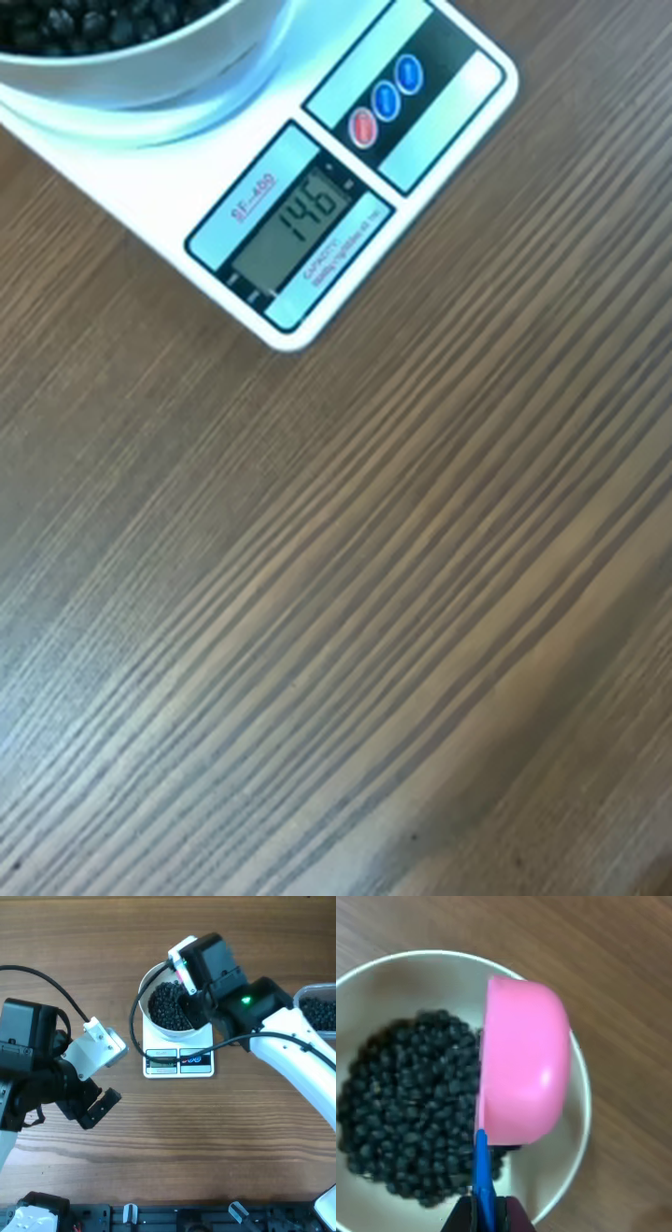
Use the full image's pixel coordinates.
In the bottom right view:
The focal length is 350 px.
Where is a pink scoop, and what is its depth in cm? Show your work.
Location: (524, 1060)
Edges: (522, 1144), (529, 982)
Span in pixels = sqrt((529 - 522)^2 + (1144 - 982)^2) = 162 px
True span ≈ 6.4 cm
Distance = focal length * true span / span in pixels = 350 * 6.4 / 162 = 13.8 cm
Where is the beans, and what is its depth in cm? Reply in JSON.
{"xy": [408, 1098], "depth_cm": 22.4}
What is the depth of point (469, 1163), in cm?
23.1
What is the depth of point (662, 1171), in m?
0.318
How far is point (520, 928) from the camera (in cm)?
33.4
